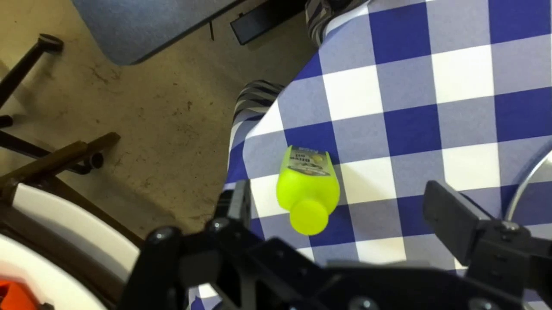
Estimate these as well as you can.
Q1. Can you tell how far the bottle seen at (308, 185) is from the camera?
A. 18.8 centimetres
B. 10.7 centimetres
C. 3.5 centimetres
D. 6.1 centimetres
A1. A

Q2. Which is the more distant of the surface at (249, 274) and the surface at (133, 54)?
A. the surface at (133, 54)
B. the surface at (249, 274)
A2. A

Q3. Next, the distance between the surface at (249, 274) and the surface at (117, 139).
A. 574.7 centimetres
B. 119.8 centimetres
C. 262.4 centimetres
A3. B

